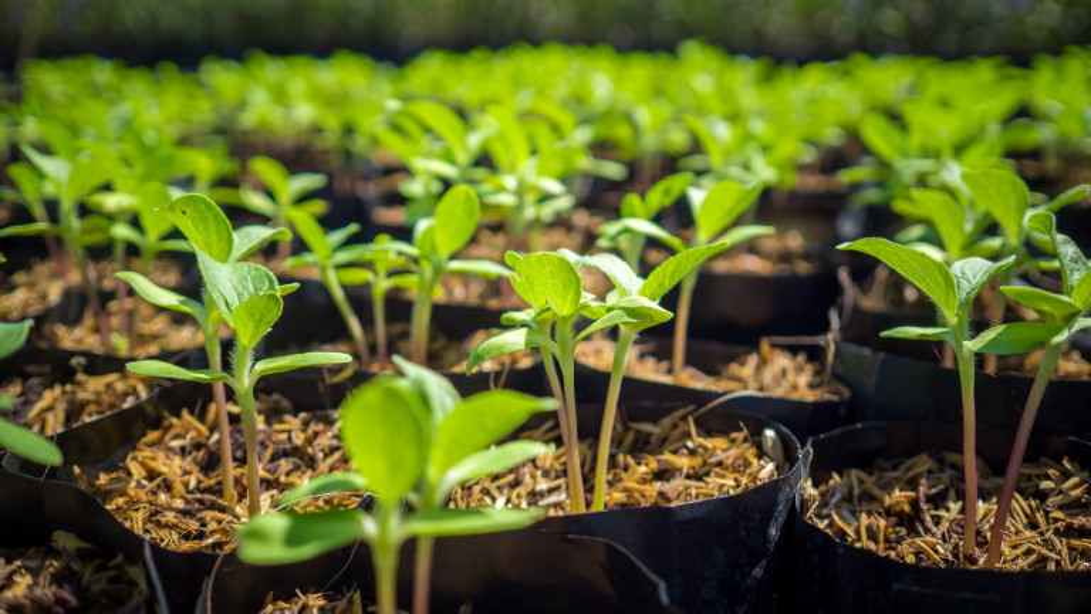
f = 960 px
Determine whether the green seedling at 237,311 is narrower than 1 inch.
No.
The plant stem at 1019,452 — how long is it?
About 2.7 inches.
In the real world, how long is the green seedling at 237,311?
About 3.7 inches.
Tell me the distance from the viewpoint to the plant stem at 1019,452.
About 11.2 inches.
